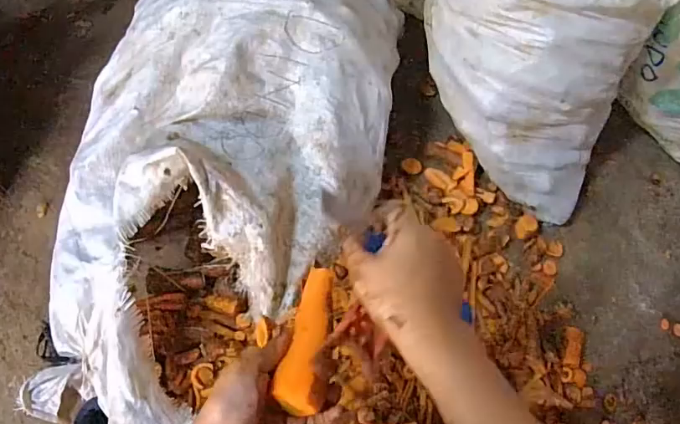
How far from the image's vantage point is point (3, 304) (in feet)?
2.821

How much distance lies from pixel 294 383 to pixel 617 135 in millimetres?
1144

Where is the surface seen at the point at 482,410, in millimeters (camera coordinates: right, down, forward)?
(102, 127, 323)

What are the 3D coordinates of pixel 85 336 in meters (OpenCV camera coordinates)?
(-0.433, 0.203, 0.783)

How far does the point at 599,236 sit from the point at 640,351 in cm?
25.3

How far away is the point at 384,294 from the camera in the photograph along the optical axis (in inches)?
13.71

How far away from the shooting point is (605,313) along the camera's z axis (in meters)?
0.945

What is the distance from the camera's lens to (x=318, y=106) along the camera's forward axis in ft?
2.847

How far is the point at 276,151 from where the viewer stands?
2.806 ft

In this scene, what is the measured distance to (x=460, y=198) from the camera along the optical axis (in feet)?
3.323

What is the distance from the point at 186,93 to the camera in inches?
34.27

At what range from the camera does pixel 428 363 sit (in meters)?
0.338

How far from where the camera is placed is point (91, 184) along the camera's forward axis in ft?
2.765

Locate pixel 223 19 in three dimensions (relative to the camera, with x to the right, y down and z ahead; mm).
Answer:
(-184, -348, 855)
